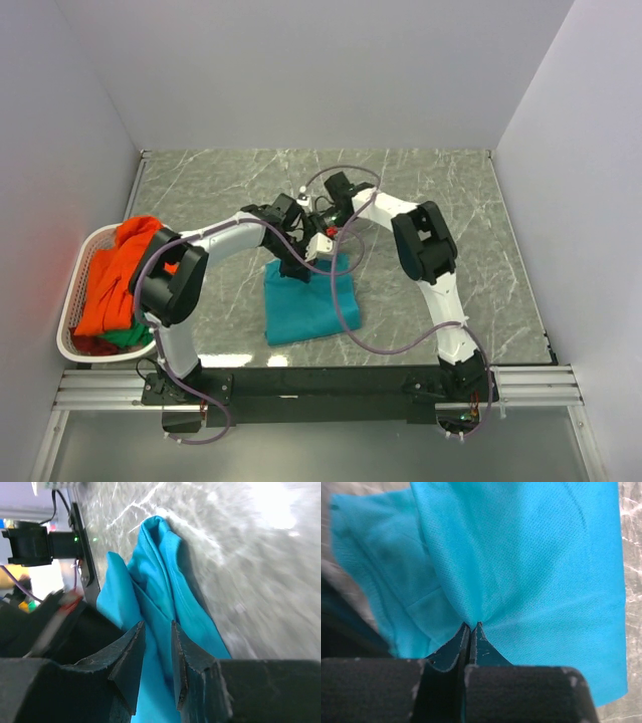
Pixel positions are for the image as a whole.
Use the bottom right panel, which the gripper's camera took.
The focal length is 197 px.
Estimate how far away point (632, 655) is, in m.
0.22
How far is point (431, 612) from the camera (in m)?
0.17
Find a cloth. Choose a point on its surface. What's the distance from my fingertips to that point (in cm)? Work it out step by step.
Where the fingertips would meet: at (472, 627), depth ≈ 14.9 cm
Cloth: at (531, 572), depth ≈ 15.4 cm
Forward = object depth - fingertip depth = 15.4 - 14.9 = 0.5 cm
Right of the fingertips ≈ 4.6 cm
Down from the fingertips ≈ -4.2 cm
Total distance = sqrt(forward^2 + right^2 + down^2) = sqrt(0.5^2 + 4.6^2 + (-4.2)^2) = 6.2 cm
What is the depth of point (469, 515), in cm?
14.7
